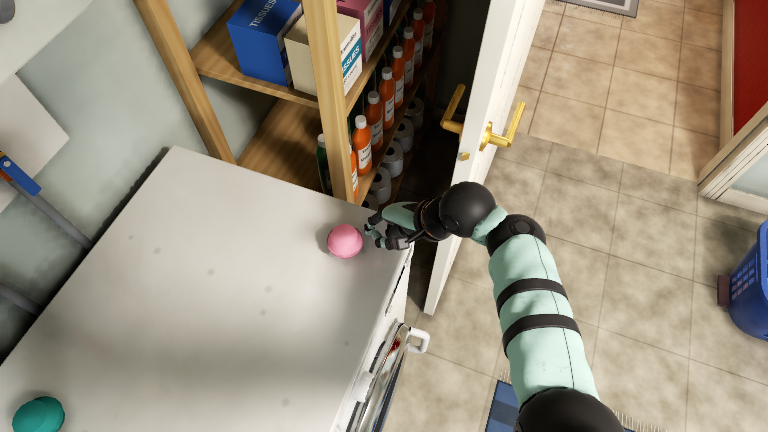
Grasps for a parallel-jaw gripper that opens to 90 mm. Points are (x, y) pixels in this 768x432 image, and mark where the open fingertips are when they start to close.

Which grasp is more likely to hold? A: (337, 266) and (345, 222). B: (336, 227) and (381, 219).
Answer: A

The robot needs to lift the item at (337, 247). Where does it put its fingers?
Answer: [[322, 247], [368, 240]]

